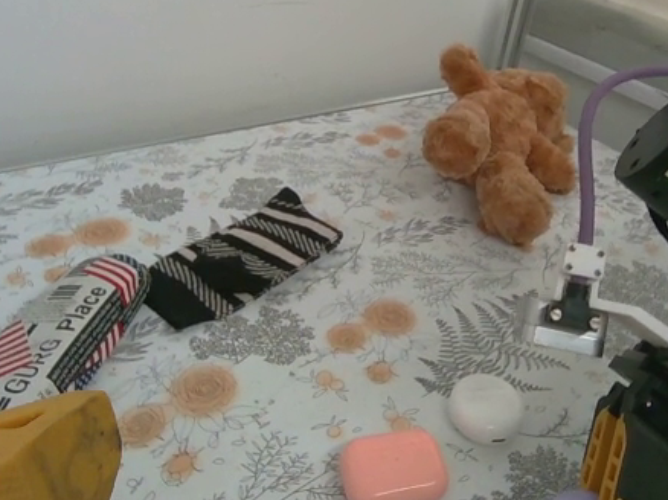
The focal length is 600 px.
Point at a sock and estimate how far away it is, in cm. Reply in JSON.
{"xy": [202, 282], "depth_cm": 45.6}
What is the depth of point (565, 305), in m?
0.29
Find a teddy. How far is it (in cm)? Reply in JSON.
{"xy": [501, 153], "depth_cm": 61.0}
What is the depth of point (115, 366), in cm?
38.9
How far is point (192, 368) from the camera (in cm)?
39.7
